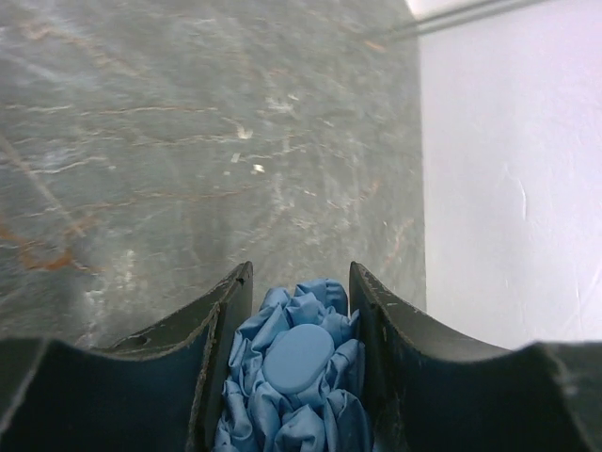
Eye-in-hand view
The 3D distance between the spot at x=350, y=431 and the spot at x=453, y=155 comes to 681 mm.
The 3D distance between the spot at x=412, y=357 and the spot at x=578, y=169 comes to 694 mm.
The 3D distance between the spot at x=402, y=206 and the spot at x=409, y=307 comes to 464 mm.
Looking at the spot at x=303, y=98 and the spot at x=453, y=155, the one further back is the spot at x=453, y=155.
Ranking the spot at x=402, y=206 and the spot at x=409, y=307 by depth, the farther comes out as the spot at x=402, y=206.
